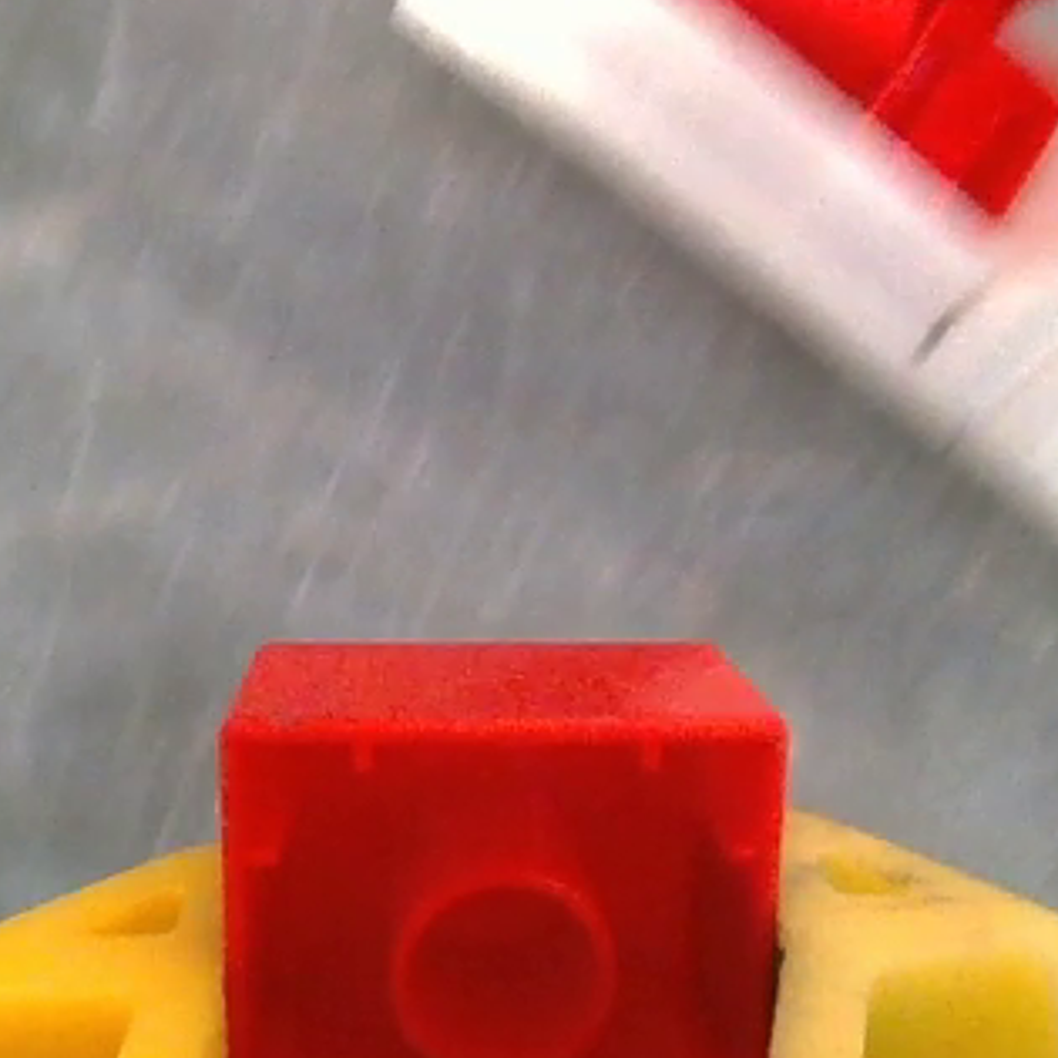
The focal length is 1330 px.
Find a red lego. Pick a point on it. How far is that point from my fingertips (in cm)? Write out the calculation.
Where the fingertips would meet: pixel (510, 902), depth: about 9.4 cm
Red lego: pixel (498, 854), depth: about 6.8 cm
Forward = object depth - fingertip depth = 6.8 - 9.4 = -2.6 cm
Right of the fingertips: about -0.1 cm
Down from the fingertips: about -1.2 cm
Straight-line distance = sqrt(forward^2 + right^2 + down^2) = sqrt((-2.6)^2 + (-0.1)^2 + (-1.2)^2) = 2.9 cm
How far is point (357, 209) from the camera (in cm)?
23.5
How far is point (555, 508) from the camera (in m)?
0.23
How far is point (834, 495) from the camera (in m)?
0.25
